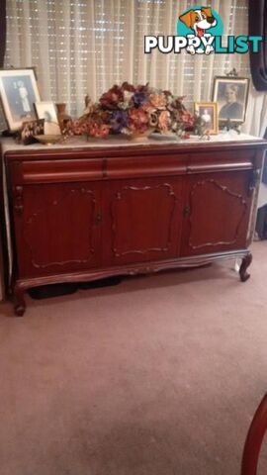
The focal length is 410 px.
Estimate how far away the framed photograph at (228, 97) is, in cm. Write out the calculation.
Edge pixels: (231, 76), (231, 123)
Physical span ≈ 30.7 cm
Span in pixels = 123 - 76 = 47 px
Distance = focal length × physical span / span in pixels = 410 × 30.7 / 47 = 267.8 cm
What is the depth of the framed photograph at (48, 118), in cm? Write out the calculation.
Edge pixels: (44, 101), (51, 135)
Physical span ≈ 18.5 cm
Span in pixels = √((51 - 44)² + (135 - 101)²) = 35 px
Distance = focal length × physical span / span in pixels = 410 × 18.5 / 35 = 216.7 cm
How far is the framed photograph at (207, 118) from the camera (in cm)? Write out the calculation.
Edge pixels: (206, 102), (206, 134)
Physical span ≈ 20.0 cm
Span in pixels = 134 - 102 = 32 px
Distance = focal length × physical span / span in pixels = 410 × 20.0 / 32 = 256.2 cm
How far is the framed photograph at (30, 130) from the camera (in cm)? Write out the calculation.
Edge pixels: (32, 120), (32, 143)
Physical span ≈ 12.0 cm
Span in pixels = 143 - 120 = 23 px
Distance = focal length × physical span / span in pixels = 410 × 12.0 / 23 = 213.9 cm
